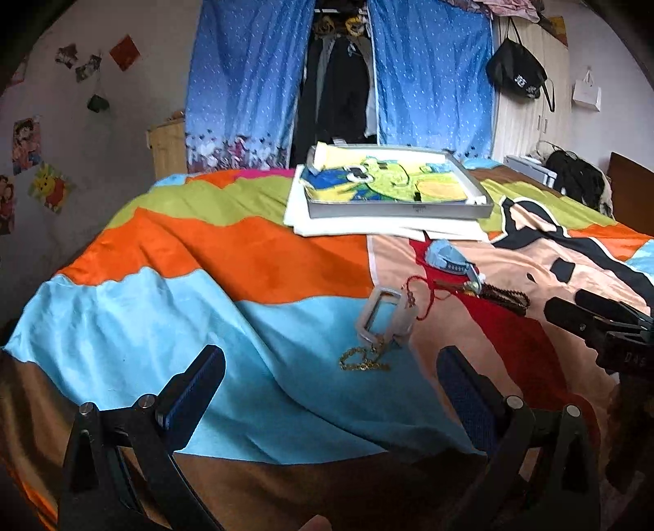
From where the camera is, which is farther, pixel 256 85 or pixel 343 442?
pixel 256 85

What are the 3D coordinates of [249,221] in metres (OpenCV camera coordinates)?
(-0.131, -0.090, 0.396)

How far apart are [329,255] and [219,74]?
4.102 feet

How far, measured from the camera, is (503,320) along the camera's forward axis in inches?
9.48

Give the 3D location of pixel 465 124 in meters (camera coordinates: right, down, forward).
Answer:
(0.687, -0.757, 0.954)

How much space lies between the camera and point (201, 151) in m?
1.085

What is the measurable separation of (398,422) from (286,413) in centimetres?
8.6

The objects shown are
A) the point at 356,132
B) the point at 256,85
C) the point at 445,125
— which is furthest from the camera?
the point at 356,132

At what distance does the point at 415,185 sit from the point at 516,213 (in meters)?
0.283

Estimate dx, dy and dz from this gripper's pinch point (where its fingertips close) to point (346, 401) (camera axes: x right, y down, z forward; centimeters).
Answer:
(1.5, 6.8, 5.6)

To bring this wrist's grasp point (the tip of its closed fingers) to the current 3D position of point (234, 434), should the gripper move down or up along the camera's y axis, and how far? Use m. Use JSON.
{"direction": "down", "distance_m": 0.063}

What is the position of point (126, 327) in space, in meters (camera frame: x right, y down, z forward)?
(-0.219, 0.056, 0.203)

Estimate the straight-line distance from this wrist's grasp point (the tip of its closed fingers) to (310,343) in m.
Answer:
0.104

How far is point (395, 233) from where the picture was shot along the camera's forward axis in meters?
0.398

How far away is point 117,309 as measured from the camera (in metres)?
0.222

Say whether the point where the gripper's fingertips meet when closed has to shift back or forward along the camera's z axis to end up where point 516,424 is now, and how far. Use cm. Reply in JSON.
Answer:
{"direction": "back", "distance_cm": 8.3}

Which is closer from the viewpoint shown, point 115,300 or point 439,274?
point 115,300

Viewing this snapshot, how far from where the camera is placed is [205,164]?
1.135 metres

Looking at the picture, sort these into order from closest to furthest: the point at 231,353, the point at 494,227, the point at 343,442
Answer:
the point at 343,442 → the point at 231,353 → the point at 494,227

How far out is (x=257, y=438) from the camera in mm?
130

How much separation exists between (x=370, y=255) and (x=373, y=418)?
0.779ft

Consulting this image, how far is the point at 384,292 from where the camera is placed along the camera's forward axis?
24.6 centimetres

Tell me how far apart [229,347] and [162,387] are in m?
0.066

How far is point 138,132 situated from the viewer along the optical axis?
153.2cm

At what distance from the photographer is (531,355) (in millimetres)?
198

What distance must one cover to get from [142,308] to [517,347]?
0.408 meters
